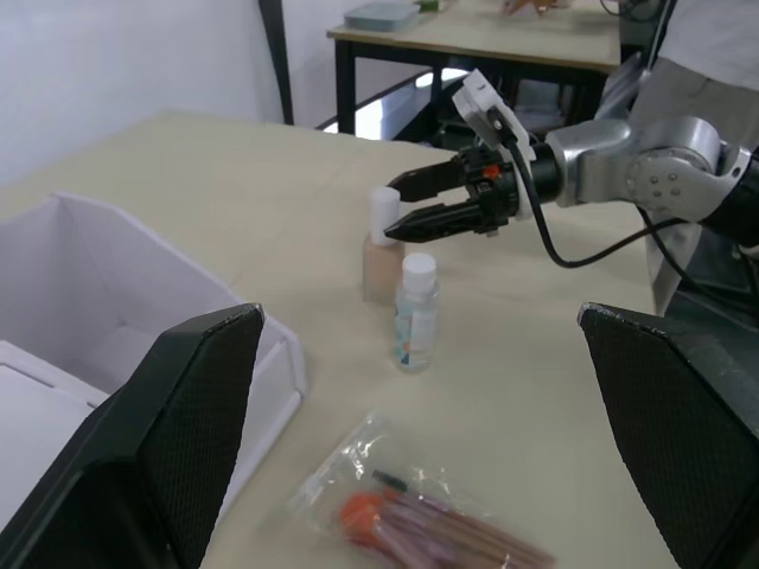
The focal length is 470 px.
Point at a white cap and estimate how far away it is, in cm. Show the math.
Position in the image: (386, 198)
Edges: (384, 246), (386, 188)
Apparent size = sqrt((386 - 384)^2 + (246 - 188)^2) = 58 px
Physical size ≈ 4.9 cm
Distance = focal length * physical size / apparent size = 470 * 4.9 / 58 = 39.7 cm
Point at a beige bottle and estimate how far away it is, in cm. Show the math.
Position in the image: (383, 251)
Edges: (363, 246), (403, 246)
Apparent size = 403 - 363 = 40 px
Physical size ≈ 3.7 cm
Distance = focal length * physical size / apparent size = 470 * 3.7 / 40 = 43.5 cm
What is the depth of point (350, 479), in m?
0.313
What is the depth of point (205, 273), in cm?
31.1
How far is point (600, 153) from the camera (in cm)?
36.0
